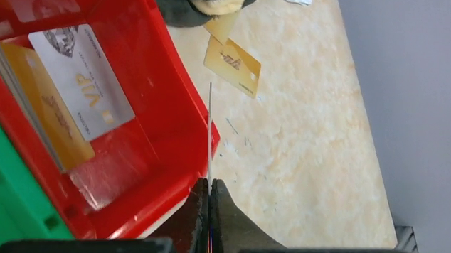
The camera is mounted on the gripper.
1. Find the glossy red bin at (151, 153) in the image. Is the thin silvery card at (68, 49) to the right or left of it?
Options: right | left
left
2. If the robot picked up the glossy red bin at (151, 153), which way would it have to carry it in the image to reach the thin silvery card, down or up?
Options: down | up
up
